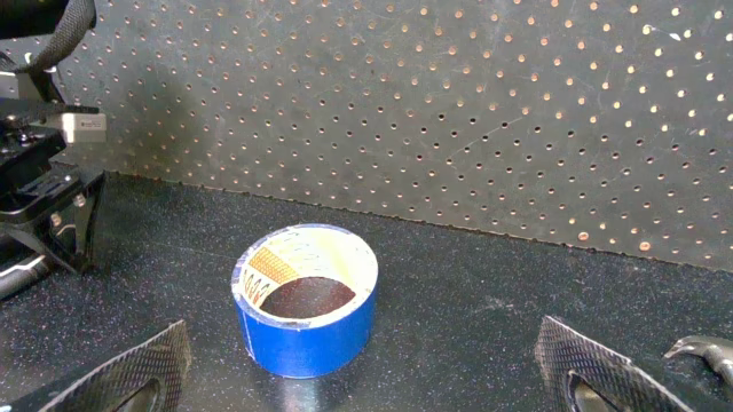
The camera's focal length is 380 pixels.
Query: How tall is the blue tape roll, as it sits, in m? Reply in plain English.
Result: I'd say 0.048 m.
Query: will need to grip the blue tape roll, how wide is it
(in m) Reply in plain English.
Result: 0.080 m or so.
